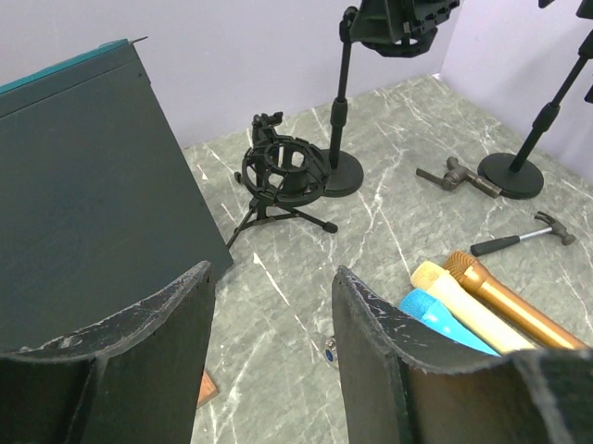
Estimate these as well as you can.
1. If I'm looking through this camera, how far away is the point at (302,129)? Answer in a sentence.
The distance between the lens and the point at (302,129) is 77.8 cm.
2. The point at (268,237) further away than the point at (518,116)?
no
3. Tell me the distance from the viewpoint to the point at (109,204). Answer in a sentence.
The depth at the point at (109,204) is 39.4 cm.
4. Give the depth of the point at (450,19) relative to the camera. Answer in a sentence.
The camera is separated from the point at (450,19) by 87.3 cm.
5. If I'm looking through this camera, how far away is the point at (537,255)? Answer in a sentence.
From the lens, the point at (537,255) is about 60.4 cm away.
